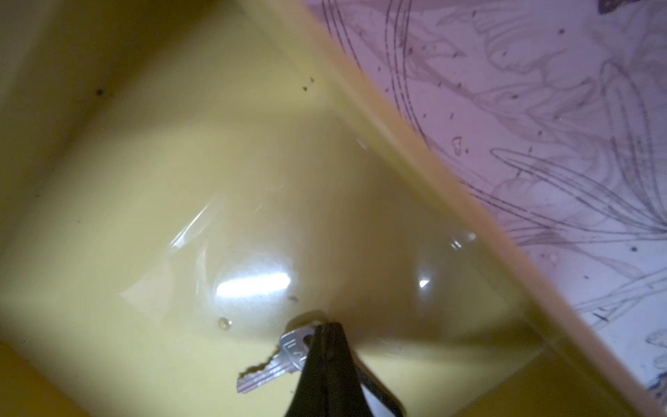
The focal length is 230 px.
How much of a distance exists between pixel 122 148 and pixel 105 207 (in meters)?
0.03

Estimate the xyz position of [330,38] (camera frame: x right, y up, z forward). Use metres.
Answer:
(0.001, 0.057, 0.086)

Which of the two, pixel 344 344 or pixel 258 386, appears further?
pixel 258 386

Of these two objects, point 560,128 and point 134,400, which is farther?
point 134,400

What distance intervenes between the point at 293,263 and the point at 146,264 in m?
0.07

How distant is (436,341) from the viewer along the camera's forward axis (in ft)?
0.33

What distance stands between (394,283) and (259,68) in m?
0.09

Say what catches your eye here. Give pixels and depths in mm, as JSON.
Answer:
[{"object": "silver key", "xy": [285, 355], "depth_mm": 105}, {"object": "yellow drawer", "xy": [144, 180], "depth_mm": 95}]

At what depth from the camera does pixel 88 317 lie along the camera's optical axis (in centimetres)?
11.1

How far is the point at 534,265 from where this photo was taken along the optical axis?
0.301 feet

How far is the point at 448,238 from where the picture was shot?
94mm

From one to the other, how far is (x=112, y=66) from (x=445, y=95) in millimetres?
125

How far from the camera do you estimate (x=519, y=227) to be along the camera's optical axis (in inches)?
3.54

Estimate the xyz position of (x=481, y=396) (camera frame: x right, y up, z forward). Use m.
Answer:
(0.066, -0.077, 0.101)

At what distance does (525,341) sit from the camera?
0.314 feet

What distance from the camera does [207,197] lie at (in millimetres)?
95

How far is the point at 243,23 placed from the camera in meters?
0.08
